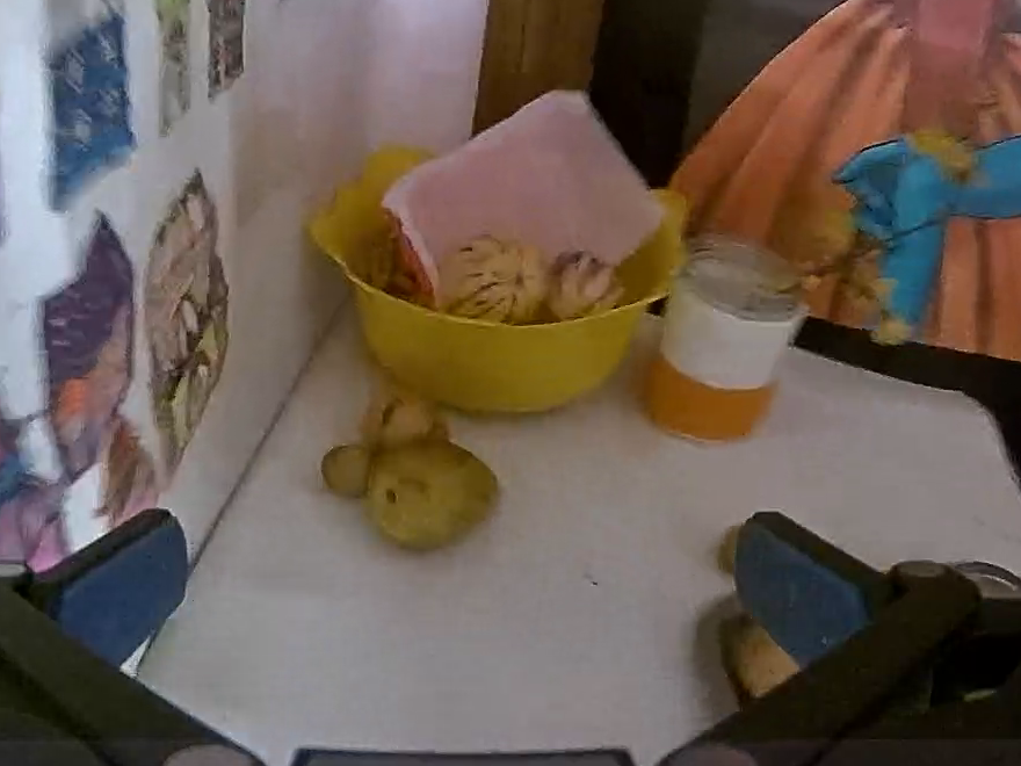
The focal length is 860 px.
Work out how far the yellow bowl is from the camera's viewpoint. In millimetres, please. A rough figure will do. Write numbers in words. Four hundred fifty-four millimetres.
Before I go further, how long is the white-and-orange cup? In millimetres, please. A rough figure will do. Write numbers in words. One hundred twenty-one millimetres.
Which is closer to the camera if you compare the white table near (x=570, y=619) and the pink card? The white table.
